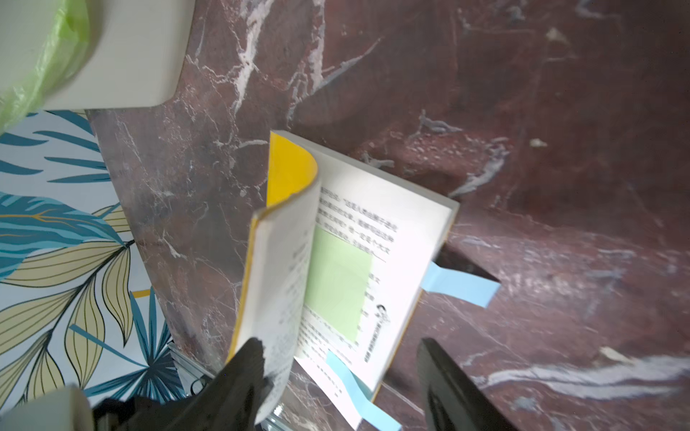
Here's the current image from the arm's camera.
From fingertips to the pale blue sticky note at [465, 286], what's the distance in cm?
9.3
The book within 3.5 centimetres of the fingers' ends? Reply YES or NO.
NO.
